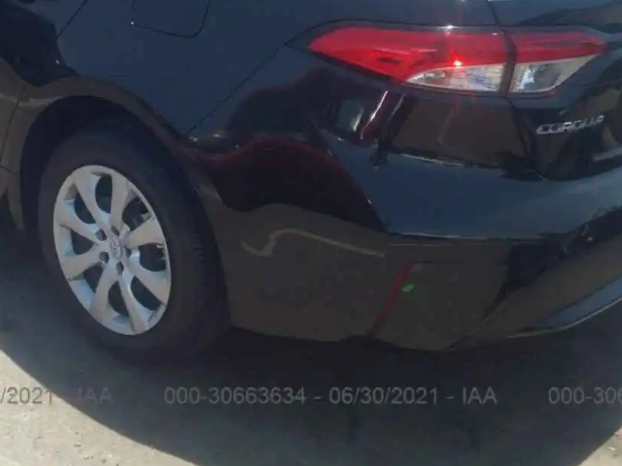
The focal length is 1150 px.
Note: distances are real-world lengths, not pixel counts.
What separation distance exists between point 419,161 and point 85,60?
1.03 m

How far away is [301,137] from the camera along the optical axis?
285cm

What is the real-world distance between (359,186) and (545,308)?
1.90 feet

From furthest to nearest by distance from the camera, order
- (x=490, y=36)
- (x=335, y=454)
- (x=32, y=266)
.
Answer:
(x=32, y=266) → (x=335, y=454) → (x=490, y=36)

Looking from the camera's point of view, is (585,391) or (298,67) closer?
(298,67)

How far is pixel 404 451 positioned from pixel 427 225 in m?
0.78

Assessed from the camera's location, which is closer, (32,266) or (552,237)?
(552,237)

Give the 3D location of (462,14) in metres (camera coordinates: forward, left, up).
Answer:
(2.73, -0.35, 0.52)

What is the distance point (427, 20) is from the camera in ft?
8.98

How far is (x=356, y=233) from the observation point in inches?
112

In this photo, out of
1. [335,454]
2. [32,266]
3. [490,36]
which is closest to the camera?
[490,36]

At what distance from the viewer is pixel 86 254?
344 cm

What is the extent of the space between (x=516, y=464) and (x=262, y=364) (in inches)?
31.2

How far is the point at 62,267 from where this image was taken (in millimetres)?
3524

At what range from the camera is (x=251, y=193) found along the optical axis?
2.96 meters

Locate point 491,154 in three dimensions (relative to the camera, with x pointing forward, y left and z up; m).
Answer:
(2.81, -0.43, 0.19)

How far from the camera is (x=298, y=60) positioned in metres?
2.84

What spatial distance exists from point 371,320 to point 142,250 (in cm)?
73

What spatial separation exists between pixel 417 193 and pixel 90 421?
3.88 ft

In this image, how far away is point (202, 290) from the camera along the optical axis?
10.4 feet

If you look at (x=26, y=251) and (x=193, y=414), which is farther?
(x=26, y=251)

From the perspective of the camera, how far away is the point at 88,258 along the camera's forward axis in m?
3.43

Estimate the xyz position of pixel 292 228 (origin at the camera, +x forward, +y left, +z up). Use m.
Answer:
(2.94, 0.05, 0.01)
